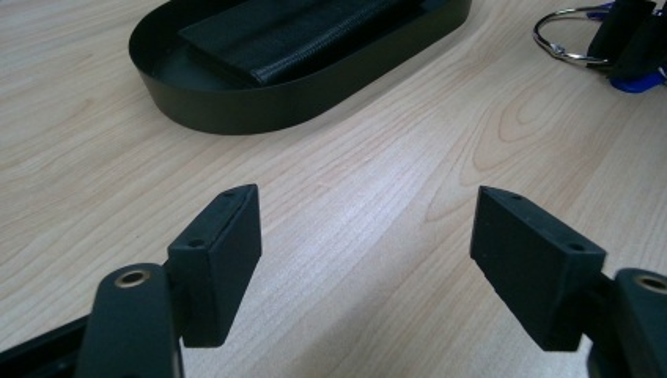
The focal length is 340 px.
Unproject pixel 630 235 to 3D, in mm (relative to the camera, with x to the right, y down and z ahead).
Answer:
(135, 21, 155)

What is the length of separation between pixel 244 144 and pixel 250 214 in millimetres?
114

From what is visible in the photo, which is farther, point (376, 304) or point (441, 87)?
point (441, 87)

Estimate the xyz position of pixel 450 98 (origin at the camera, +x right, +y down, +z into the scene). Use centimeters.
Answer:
(7.6, -5.9, 22.2)

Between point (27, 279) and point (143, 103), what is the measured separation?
0.407ft

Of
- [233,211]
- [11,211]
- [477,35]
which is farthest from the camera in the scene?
[477,35]

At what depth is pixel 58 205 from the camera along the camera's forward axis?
17.2 centimetres

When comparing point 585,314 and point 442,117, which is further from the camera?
point 442,117

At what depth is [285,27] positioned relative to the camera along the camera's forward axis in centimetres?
23.7

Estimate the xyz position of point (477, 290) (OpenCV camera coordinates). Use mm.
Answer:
(59, 42, 140)

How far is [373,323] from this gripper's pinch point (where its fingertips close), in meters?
0.049

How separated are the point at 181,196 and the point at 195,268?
11.8cm

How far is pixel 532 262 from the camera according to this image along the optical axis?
0.245 feet

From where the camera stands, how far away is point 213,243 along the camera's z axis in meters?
0.070

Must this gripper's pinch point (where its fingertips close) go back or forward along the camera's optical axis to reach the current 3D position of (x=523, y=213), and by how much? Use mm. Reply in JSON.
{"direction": "back", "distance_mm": 32}

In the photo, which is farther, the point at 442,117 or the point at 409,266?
the point at 442,117

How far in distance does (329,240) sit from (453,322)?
0.061m

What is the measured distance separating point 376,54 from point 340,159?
8.0 cm

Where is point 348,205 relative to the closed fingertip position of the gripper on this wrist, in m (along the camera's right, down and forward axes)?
(-0.002, 0.001, 0.055)

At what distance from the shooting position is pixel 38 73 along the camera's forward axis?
0.820 feet

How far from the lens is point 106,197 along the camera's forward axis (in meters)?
0.175

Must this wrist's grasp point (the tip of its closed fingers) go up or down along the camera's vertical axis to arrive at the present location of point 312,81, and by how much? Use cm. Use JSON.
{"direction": "up", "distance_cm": 6.8}

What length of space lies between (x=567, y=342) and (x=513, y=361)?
2.50 inches

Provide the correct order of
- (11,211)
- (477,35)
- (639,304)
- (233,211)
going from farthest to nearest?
(477,35) → (11,211) → (233,211) → (639,304)

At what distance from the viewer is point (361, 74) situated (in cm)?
21.8

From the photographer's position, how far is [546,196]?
0.559ft

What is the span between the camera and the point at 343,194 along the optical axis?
0.569 ft
